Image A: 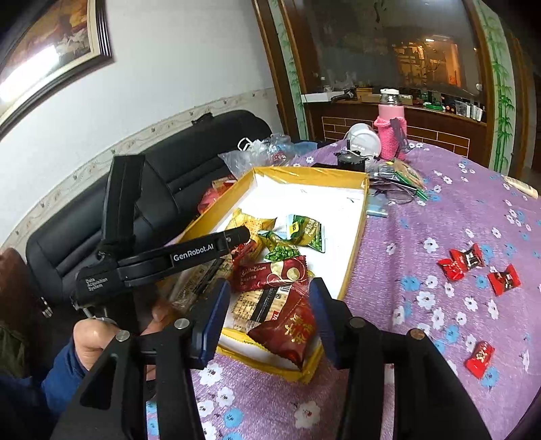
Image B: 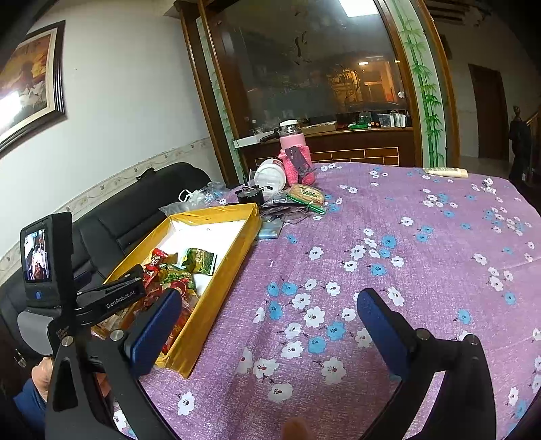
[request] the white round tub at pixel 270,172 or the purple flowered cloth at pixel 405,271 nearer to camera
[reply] The purple flowered cloth.
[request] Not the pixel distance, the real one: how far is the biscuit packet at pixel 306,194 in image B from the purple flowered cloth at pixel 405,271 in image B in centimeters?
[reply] 26.3 cm.
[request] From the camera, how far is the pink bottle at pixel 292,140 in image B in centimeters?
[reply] 51.3 cm.
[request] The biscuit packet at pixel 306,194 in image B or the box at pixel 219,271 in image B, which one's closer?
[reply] The box.
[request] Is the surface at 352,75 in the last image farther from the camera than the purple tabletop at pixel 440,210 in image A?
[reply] Yes.
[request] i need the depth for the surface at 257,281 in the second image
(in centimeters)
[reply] 28.0 cm.
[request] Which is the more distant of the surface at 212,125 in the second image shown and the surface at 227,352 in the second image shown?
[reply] The surface at 212,125 in the second image shown.
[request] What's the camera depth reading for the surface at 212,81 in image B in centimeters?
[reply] 139.5 cm.
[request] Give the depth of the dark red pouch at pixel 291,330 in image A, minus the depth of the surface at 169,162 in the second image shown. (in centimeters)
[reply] -134.8 cm.
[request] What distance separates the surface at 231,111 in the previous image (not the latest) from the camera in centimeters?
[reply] 129.8 cm.
